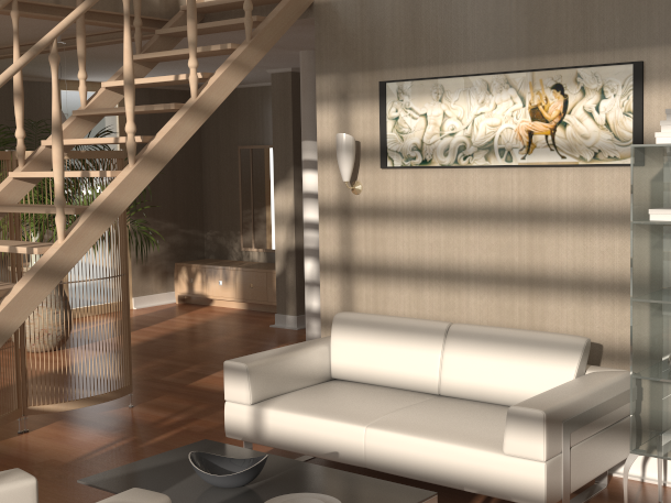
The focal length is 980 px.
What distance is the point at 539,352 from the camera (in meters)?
4.48

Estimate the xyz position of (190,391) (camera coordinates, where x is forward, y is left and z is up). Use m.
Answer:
(6.72, 0.99, -0.95)

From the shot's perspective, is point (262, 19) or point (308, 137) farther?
point (308, 137)

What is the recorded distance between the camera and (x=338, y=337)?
5218 millimetres

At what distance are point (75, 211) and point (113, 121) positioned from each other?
5911mm

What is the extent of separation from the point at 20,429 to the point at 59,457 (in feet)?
2.02

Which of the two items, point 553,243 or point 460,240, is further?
point 460,240

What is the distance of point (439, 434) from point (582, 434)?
594 millimetres

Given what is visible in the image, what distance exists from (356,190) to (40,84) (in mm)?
5103

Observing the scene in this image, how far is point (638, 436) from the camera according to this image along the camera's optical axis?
4109 mm

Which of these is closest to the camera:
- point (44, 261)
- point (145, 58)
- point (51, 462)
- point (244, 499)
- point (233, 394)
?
point (244, 499)

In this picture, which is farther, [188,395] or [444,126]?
[188,395]

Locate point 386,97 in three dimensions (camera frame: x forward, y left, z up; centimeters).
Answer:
(545, -29, 86)

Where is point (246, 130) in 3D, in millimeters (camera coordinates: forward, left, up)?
(10765, 975, 1336)

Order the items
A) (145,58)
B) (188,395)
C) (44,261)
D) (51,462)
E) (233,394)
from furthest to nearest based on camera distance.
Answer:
(188,395) > (145,58) > (51,462) > (233,394) > (44,261)

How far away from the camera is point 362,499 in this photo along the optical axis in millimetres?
3642

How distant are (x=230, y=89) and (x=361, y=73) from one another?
0.80 meters

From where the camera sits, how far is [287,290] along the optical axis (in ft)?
30.0

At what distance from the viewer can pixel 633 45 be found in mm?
4543

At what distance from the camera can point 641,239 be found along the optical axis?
405cm

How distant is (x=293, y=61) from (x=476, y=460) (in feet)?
16.5

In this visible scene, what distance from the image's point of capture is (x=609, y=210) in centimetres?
469

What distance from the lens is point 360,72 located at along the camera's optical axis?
556 centimetres
